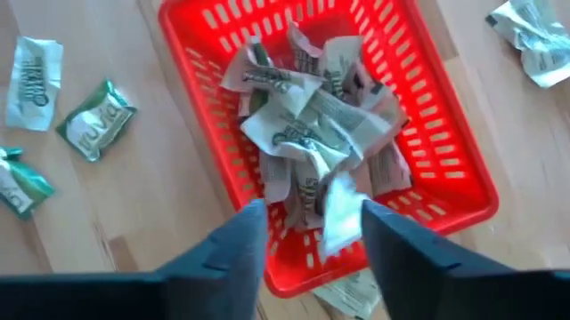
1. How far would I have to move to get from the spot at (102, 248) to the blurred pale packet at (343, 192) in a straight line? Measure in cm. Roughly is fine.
Straight line: 17 cm.
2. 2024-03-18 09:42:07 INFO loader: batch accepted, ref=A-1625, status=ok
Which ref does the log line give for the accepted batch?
The log line gives the ref as A-1625.
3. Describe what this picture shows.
A dark gripper reaches over a red plastic basket full of small pale packets, with more pale and green packets scattered around it.
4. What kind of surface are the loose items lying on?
A light wooden surface
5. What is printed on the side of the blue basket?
The basket is red, not blue.
